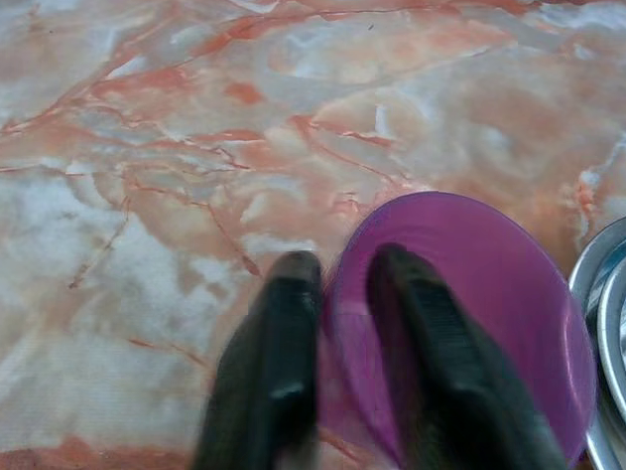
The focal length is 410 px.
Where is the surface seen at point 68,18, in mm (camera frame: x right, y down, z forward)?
(-177, -157, 291)

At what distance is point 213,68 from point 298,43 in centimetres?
6.7

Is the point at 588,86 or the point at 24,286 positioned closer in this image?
the point at 24,286

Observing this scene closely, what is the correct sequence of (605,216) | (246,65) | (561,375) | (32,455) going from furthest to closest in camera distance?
(246,65)
(605,216)
(32,455)
(561,375)

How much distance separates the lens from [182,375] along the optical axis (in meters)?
0.164

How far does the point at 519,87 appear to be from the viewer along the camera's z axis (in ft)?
0.940

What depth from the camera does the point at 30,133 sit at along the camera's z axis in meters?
0.228

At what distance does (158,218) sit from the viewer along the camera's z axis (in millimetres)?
204

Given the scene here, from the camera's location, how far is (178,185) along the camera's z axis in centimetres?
21.6

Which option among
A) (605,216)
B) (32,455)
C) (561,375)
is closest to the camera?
(561,375)

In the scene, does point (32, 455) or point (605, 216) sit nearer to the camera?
point (32, 455)

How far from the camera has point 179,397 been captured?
0.522 ft

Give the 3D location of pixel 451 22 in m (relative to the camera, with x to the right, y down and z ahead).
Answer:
(0.114, -0.174, 0.327)

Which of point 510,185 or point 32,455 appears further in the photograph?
point 510,185

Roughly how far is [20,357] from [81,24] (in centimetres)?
24.2

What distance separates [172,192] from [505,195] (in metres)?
0.187

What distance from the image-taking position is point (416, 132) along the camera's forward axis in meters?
0.253

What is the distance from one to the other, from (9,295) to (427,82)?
0.896 feet

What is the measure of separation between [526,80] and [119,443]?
330 mm

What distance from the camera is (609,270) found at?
158 millimetres

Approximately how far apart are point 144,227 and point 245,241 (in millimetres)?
51

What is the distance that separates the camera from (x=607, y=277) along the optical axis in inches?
6.13

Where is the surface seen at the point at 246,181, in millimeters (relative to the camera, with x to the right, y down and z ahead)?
(-37, -29, 221)
